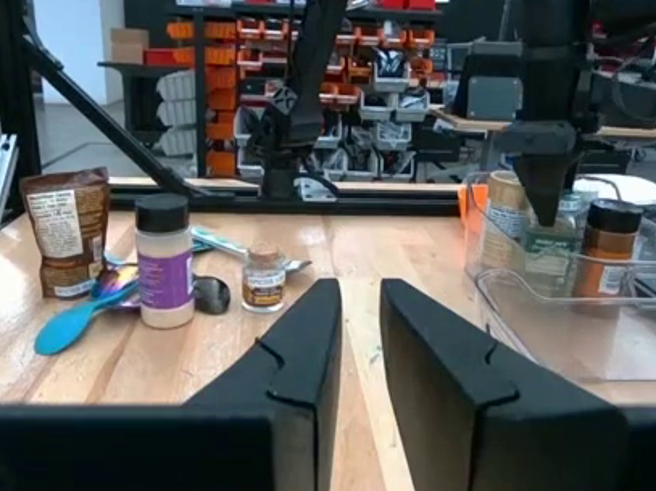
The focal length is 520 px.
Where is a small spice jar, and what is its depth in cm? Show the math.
Pixel: (265, 276)
Opposite edges: (264, 243), (264, 311)
Apparent span = 311 - 243 = 68 px
True span ≈ 6.2 cm
Distance = focal length · true span / apparent span = 520 · 6.2 / 68 = 47.4 cm
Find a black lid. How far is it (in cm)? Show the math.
Pixel: (161, 208)
Opposite edges: (136, 213), (187, 213)
Apparent span = 187 - 136 = 51 px
True span ≈ 4.1 cm
Distance = focal length · true span / apparent span = 520 · 4.1 / 51 = 41.8 cm
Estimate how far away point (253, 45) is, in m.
2.45
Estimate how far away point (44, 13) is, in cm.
437.2
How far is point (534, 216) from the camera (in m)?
0.51
